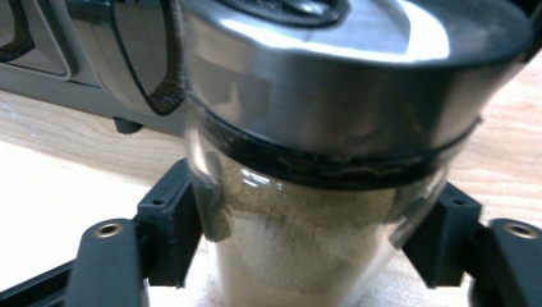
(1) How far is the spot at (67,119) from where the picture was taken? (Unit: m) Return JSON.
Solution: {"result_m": 0.244}
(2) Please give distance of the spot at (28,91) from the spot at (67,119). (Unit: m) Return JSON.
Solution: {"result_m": 0.055}
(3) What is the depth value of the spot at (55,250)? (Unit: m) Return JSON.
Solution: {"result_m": 0.159}
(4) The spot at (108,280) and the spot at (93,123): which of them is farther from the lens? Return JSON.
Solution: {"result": "spot at (93,123)"}
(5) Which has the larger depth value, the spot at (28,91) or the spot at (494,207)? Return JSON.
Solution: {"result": "spot at (28,91)"}
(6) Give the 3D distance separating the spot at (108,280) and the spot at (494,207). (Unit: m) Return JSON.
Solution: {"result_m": 0.245}
